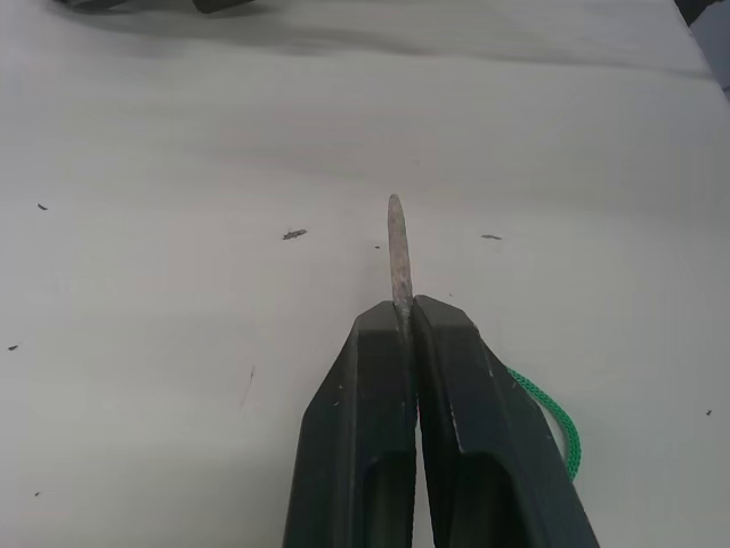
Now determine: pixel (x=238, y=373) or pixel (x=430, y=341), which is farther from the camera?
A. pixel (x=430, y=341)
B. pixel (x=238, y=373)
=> B. pixel (x=238, y=373)
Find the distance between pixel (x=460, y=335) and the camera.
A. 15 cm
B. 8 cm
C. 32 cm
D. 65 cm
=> B. 8 cm
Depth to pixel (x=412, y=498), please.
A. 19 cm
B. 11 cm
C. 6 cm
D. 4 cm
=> C. 6 cm
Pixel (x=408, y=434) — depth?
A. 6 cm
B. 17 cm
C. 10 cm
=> A. 6 cm
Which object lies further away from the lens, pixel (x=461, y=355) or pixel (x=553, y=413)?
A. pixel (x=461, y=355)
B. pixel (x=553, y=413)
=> B. pixel (x=553, y=413)
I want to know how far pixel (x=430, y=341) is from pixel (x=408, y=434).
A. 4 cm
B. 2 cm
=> B. 2 cm
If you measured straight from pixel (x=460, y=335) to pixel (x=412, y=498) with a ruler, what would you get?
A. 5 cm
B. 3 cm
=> B. 3 cm
